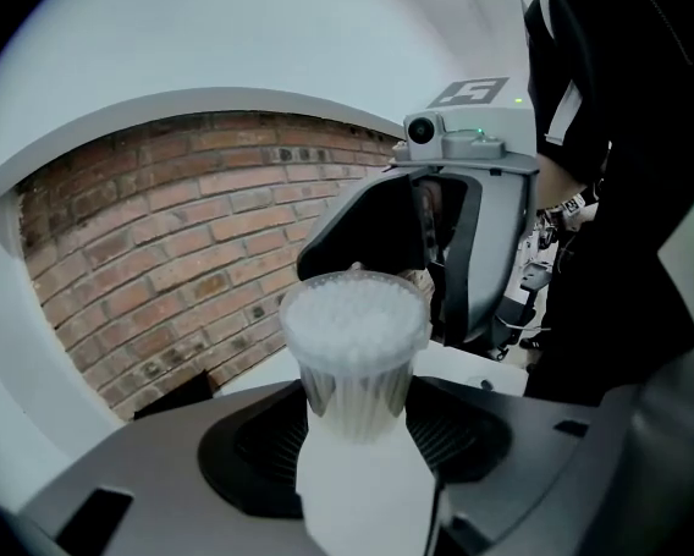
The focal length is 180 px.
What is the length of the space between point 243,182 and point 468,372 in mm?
706

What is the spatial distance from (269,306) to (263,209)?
0.269 meters

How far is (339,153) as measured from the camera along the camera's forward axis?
1.974 ft

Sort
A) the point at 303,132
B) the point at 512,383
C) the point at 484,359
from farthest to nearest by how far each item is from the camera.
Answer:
the point at 303,132 → the point at 484,359 → the point at 512,383

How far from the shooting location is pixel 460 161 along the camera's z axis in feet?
0.300

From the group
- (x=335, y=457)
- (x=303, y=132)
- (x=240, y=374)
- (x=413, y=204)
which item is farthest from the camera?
(x=303, y=132)

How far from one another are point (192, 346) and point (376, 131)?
1.043 metres

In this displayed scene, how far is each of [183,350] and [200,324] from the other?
0.080 meters

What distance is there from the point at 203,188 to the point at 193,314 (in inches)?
11.78

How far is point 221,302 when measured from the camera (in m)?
0.413

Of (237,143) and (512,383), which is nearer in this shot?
(512,383)

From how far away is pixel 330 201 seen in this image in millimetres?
610

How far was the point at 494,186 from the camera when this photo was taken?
0.228 feet

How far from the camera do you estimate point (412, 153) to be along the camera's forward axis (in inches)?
4.51

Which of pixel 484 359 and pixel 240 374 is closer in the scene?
pixel 484 359

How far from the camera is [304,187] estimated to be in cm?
53.6

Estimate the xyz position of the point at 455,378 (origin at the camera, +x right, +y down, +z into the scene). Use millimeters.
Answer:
(234, 216, 331)

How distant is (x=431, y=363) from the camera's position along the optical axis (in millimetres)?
384

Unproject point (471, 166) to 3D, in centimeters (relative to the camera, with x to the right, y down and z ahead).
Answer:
(7.1, -6.6, 8.6)

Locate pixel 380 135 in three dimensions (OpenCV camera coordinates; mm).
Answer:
(152, -671, 739)

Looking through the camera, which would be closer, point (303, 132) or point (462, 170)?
point (462, 170)

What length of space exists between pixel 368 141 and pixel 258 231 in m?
0.607

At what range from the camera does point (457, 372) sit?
13.46 inches
